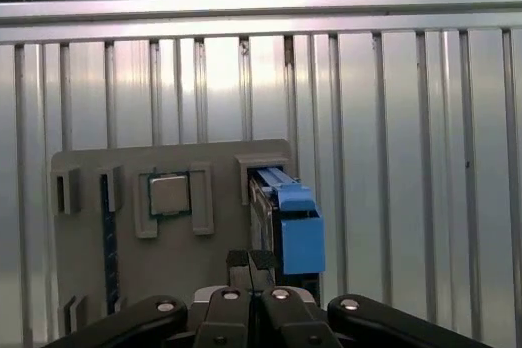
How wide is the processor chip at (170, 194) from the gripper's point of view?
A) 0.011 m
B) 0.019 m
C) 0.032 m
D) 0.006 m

C

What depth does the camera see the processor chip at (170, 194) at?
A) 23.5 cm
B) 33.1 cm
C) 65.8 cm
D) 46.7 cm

B

